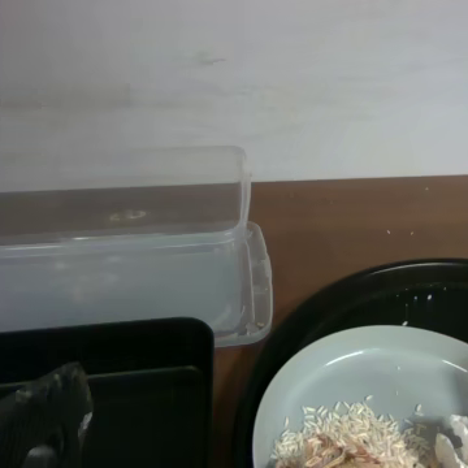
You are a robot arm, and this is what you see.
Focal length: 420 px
Query: Estimate the distance from the camera to the plate at (x=402, y=377).
Result: Approx. 30.4 cm
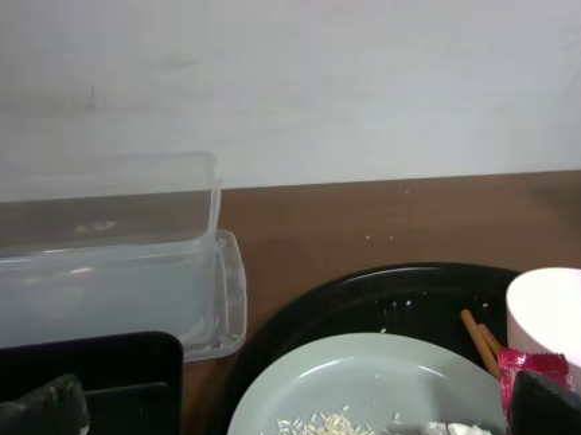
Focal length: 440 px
Query: Estimate the distance from the camera to the pale plate at (x=367, y=383).
Result: Approx. 30.8 cm
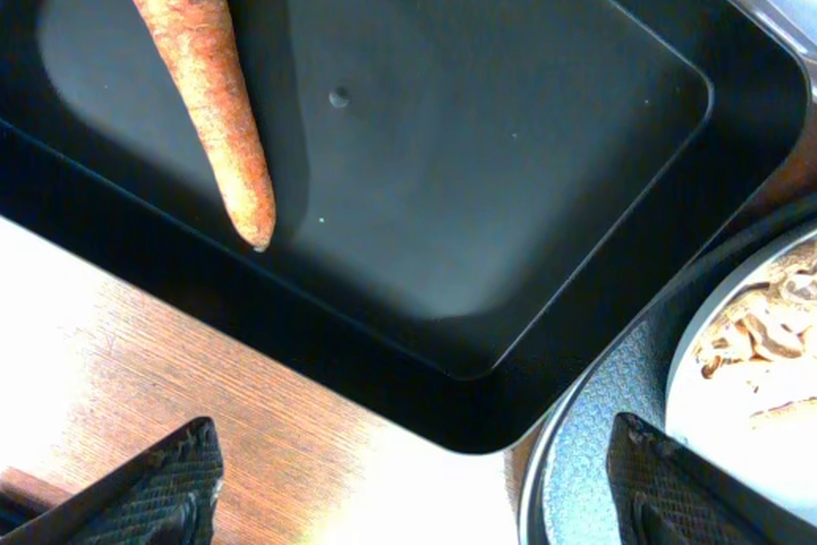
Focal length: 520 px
Query: Estimate the distance from the camera to the carrot stick at (x=204, y=105).
Result: Approx. 17.6 cm
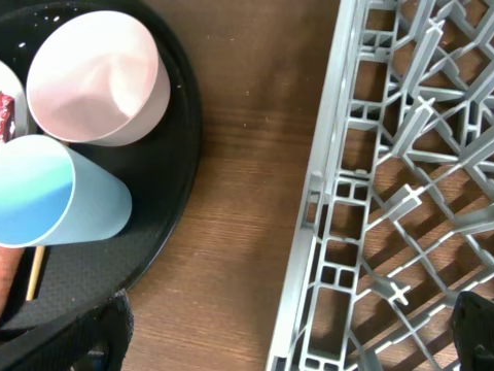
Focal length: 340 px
Query: Estimate the distance from the camera to the rack at (x=475, y=155).
Result: Approx. 23.2 cm
